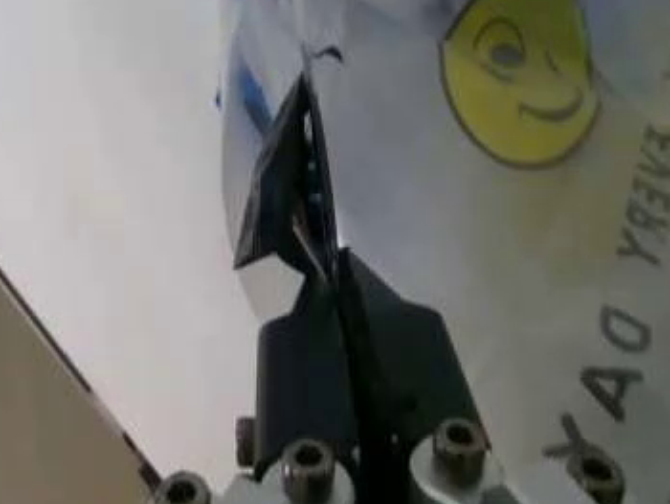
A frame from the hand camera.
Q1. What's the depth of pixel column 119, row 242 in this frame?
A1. ~67.7 centimeters

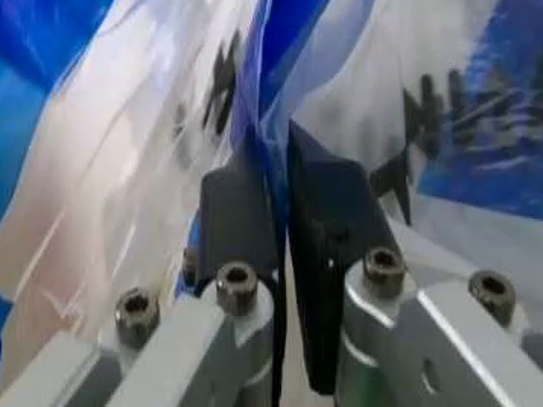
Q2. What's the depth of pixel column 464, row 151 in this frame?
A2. ~23.2 centimeters

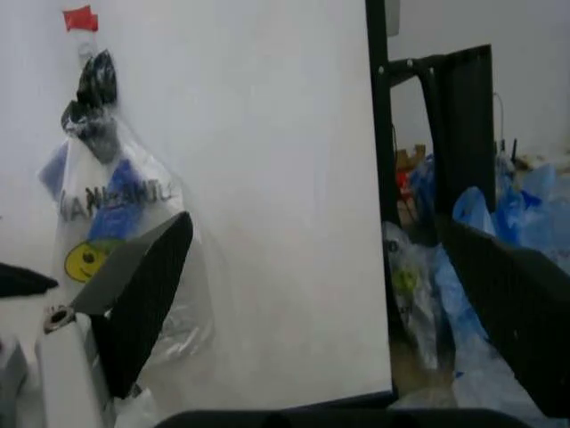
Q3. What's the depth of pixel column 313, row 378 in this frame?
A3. ~58.6 centimeters

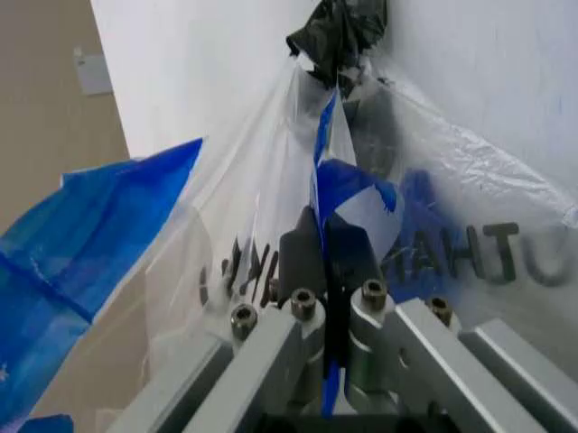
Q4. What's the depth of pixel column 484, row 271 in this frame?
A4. ~19.2 centimeters

